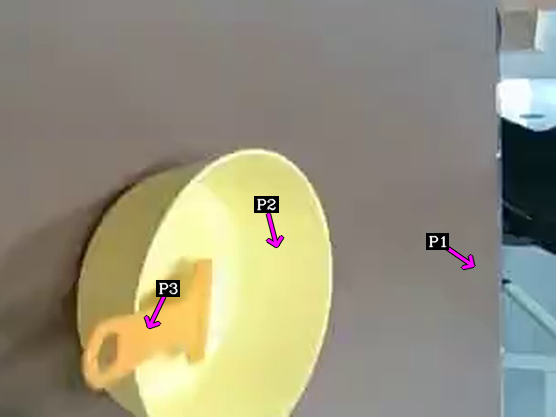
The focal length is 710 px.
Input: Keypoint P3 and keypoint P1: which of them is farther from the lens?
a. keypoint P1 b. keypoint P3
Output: a
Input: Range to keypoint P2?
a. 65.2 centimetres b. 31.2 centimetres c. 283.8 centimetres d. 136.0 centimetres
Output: b
